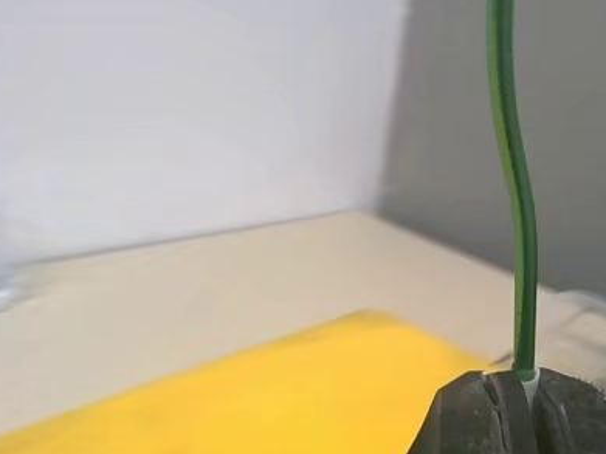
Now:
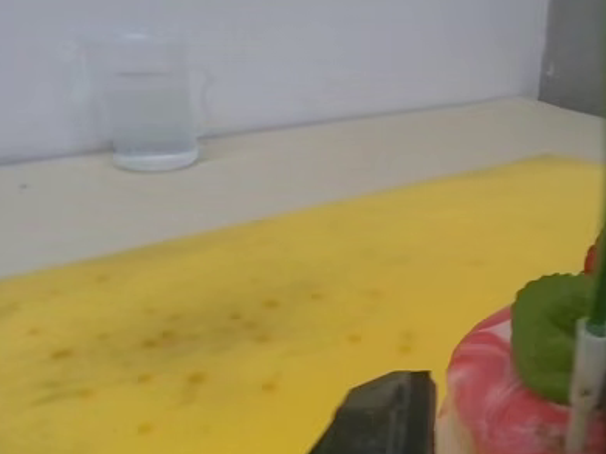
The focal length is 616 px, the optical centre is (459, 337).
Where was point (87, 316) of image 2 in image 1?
out of view
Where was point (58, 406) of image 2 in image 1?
out of view
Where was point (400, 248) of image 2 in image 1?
[207, 445]
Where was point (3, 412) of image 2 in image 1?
out of view
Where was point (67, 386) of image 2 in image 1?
out of view
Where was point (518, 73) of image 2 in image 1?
[359, 188]
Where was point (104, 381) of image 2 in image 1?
out of view
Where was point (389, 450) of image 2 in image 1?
on the gripper
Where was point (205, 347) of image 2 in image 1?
out of view
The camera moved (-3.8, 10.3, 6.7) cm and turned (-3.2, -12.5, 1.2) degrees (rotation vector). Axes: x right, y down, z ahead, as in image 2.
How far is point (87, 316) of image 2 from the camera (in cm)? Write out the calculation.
Match in image 1: out of view, so can't triangulate
Depth ~ 27.6 cm
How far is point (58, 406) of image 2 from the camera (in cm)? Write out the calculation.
Match in image 1: out of view, so can't triangulate
Depth ~ 22.1 cm
